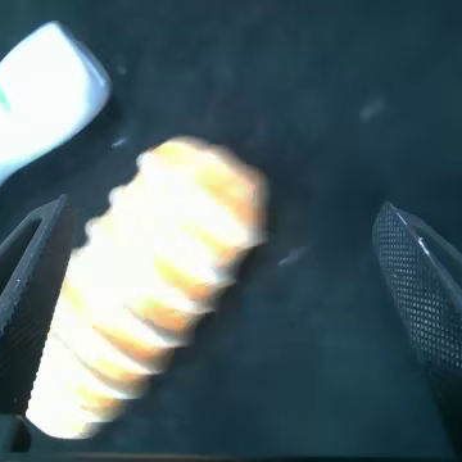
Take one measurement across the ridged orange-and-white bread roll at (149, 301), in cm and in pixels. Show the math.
True size ≈ 5.8 cm
Edges: (80, 249), (188, 330)
Apparent size = sqrt((188 - 80)^2 + (330 - 249)^2) = 135 px
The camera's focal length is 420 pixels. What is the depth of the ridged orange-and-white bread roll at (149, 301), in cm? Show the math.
Depth = focal length * true size / apparent size = 420 * 5.8 / 135 = 18.0 cm
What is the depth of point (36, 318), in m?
0.10
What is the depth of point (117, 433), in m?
0.21
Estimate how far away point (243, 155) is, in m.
0.19
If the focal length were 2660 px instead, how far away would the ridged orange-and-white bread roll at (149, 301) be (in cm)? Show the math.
Depth = focal length * true size / apparent size = 2660 * 5.8 / 135 = 114.3 cm
